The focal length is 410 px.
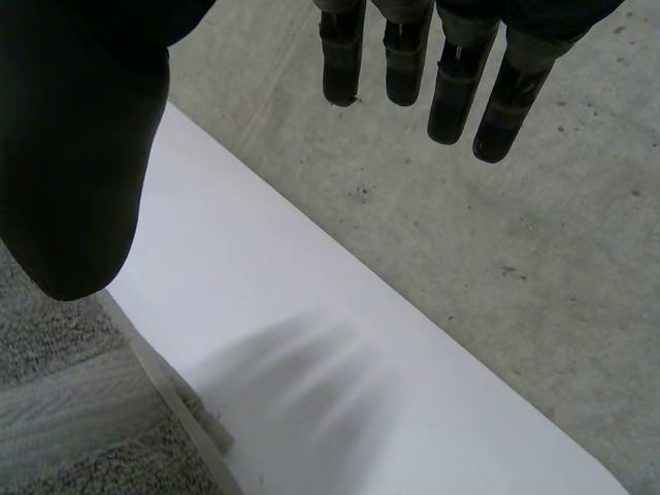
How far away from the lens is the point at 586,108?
431mm

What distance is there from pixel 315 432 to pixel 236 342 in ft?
0.231

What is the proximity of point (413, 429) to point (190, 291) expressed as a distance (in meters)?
0.179

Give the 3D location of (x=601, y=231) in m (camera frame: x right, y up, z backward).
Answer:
(0.295, 0.014, -0.431)

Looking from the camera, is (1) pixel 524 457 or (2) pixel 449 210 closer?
(1) pixel 524 457

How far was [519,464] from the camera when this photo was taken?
330 millimetres

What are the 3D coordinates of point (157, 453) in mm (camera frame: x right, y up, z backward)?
(-70, -86, -166)

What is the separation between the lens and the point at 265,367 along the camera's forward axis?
0.245 metres

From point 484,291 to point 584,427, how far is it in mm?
182

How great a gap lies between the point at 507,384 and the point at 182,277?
40.1 centimetres

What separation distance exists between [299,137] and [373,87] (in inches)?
4.89

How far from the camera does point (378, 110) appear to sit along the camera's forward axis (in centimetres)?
52.8

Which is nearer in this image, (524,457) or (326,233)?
(524,457)

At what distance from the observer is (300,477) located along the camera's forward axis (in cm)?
19.1

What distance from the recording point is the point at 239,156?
62.3 cm

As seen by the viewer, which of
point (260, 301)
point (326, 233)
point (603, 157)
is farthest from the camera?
point (326, 233)

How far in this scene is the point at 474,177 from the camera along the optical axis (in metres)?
0.483

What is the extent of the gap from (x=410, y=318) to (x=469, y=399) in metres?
0.120

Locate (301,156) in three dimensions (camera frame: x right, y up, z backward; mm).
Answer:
(-35, 125, -580)

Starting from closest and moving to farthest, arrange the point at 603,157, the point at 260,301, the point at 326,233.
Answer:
the point at 260,301, the point at 603,157, the point at 326,233

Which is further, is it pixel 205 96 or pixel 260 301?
pixel 205 96

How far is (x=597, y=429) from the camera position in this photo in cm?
44.3

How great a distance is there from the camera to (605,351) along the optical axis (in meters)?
0.436
